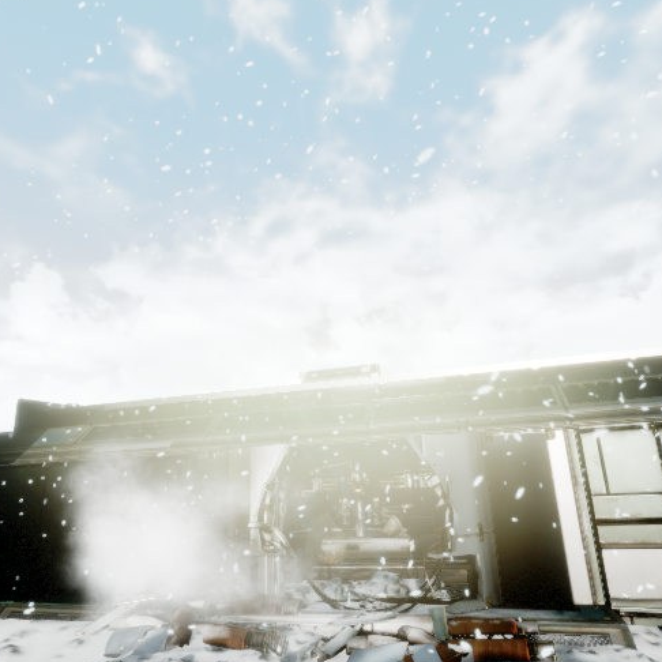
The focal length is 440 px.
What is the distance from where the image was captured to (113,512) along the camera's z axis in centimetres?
880

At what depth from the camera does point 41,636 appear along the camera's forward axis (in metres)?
7.00

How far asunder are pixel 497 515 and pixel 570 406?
7.81ft

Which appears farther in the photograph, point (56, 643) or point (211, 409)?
point (211, 409)

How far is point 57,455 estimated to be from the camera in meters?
10.0

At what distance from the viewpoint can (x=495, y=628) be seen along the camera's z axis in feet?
18.9

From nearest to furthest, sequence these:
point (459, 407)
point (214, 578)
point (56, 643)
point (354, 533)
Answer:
point (56, 643), point (214, 578), point (459, 407), point (354, 533)

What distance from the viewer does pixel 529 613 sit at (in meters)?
6.17

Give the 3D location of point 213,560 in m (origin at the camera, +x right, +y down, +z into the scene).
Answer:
(-2.30, 4.53, 8.18)

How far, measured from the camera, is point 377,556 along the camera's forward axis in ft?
42.0

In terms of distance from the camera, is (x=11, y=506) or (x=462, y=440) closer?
(x=462, y=440)

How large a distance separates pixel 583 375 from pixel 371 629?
684 centimetres

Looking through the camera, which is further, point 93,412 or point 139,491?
point 93,412

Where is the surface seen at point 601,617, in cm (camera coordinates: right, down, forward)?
(384, 411, 587)

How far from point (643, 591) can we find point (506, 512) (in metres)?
2.09

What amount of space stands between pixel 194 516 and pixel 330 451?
7363 millimetres

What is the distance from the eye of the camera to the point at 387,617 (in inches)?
243

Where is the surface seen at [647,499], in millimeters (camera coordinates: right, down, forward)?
(4860, 2629, 6479)

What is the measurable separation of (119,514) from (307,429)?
14.0 ft

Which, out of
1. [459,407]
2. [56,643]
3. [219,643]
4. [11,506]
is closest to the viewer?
[219,643]

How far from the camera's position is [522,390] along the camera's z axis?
8.88 metres

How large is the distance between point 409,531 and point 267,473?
8198 millimetres

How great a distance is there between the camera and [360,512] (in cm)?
1398
